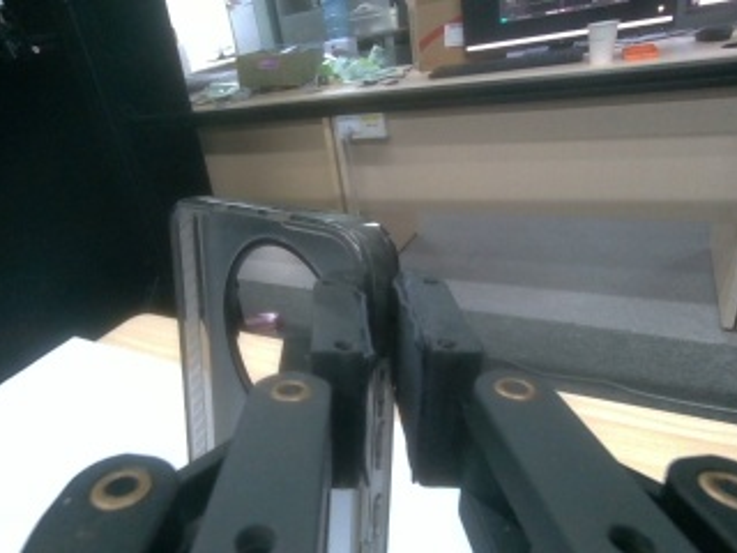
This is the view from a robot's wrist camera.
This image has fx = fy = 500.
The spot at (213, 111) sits 134.6 cm from the camera.
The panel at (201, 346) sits 17.5 cm from the camera.
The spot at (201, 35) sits 247.8 cm from the camera.
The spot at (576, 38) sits 162.0 cm from the camera.
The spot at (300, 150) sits 180.8 cm from the camera.
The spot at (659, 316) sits 162.3 cm from the camera.
